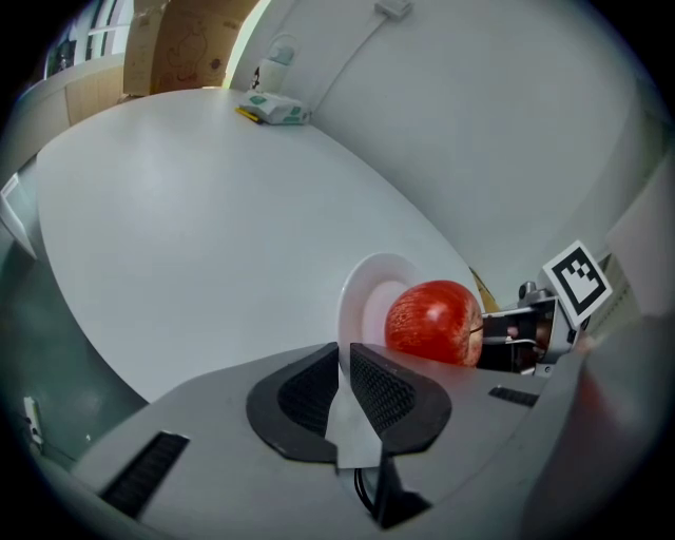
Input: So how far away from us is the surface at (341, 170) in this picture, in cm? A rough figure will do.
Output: 31 centimeters
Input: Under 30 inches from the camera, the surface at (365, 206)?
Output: yes
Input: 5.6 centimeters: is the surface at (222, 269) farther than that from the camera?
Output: yes
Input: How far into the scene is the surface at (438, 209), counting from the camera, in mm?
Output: 589 millimeters
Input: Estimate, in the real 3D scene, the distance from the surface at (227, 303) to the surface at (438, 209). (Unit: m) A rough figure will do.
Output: 0.75 meters
